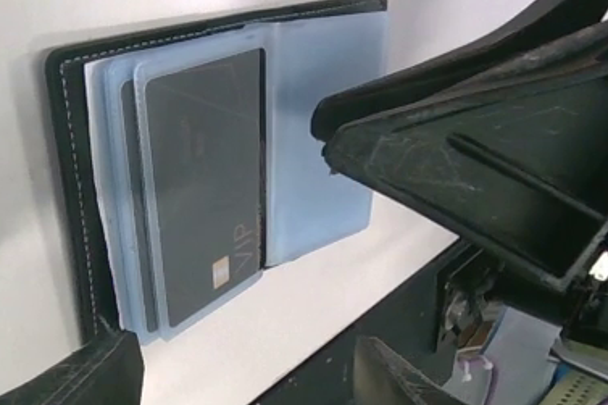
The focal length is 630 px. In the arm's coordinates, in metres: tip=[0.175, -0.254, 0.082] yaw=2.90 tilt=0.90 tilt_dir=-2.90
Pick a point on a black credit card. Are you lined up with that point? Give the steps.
Black credit card: pixel (204, 110)
Spot straight below the gripper: (81, 251)
Gap right in the picture ~ 0.046 m
Gap up in the picture ~ 0.034 m
Picture right, in the arm's axes = (cos(yaw), sin(yaw)) = (cos(2.90), sin(2.90)) = (-0.971, 0.239)
Picture up, in the arm's axes = (-sin(yaw), cos(yaw)) = (-0.239, -0.971)
Move = gap right * picture right + gap up * picture up = 0.046 * (-0.971, 0.239) + 0.034 * (-0.239, -0.971) = (-0.053, -0.022) m
Goal = tip + move = (0.175, -0.254) + (-0.053, -0.022) = (0.122, -0.276) m
Distance to move = sqrt((-0.053)**2 + (-0.022)**2) = 0.057 m
Lined up (within 0.02 m)? 0.057 >= 0.02, so no
